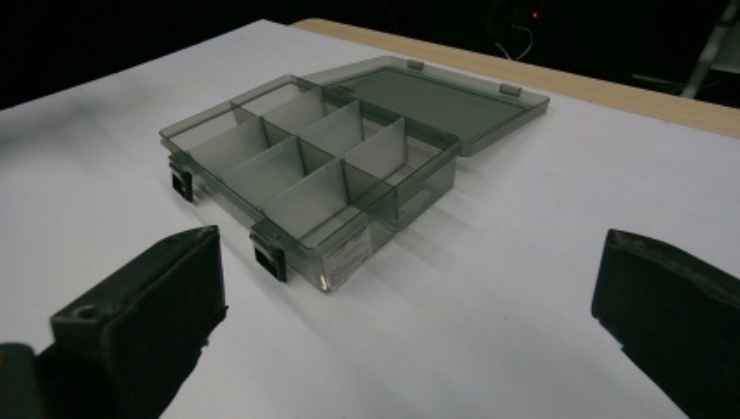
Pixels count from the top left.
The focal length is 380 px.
From the camera, how far is the surface at (x=109, y=81), in meters?
Answer: 0.521 meters.
How far do you reckon the surface at (x=634, y=320) is from the surface at (x=187, y=243), in meters?
Answer: 0.091 meters.
Depth to the small pale sticker located at (x=348, y=255), please. [meters]
Answer: 0.210 meters.
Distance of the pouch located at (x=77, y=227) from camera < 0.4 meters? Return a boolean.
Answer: I'd need a view that shows the pouch, and this one doesn't.
